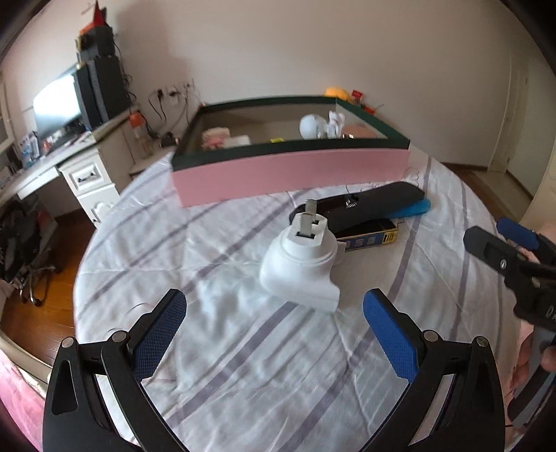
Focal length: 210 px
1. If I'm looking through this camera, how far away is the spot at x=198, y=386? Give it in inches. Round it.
4 inches or so.
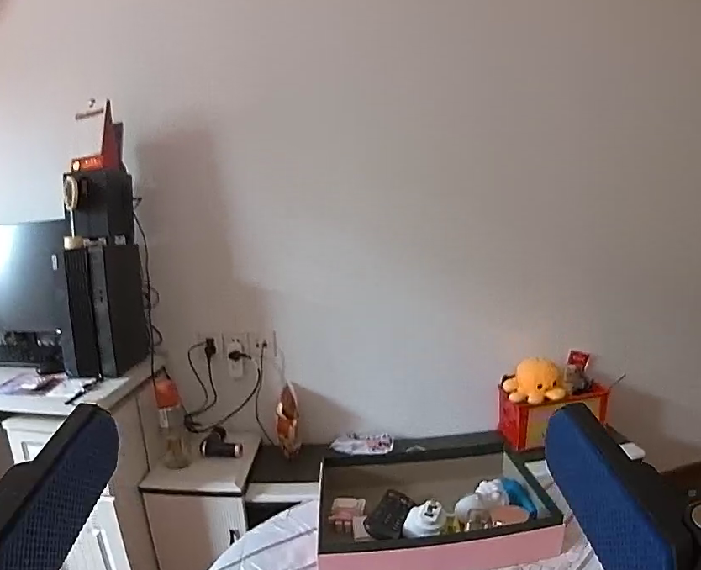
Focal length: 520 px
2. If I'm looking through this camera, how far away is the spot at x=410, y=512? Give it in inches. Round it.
23 inches or so.
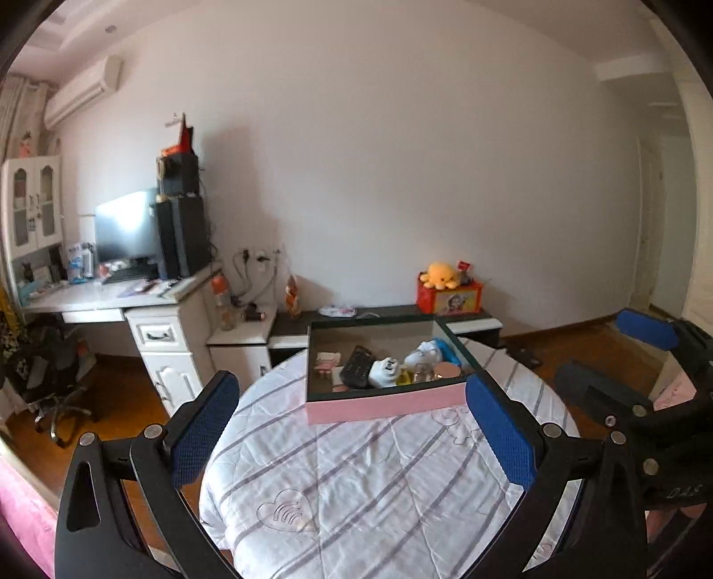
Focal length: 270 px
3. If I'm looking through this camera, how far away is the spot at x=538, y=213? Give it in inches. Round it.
58 inches or so.
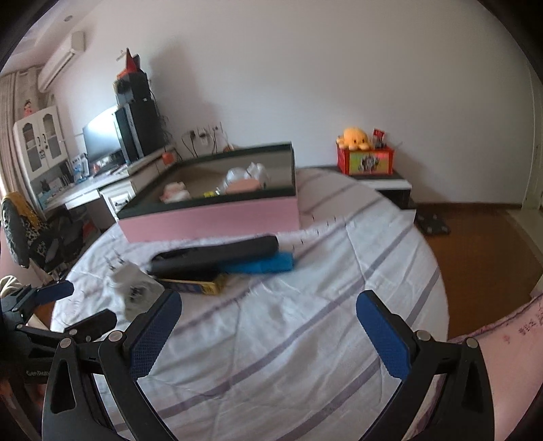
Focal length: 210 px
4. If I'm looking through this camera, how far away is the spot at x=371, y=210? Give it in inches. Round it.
10 inches or so.
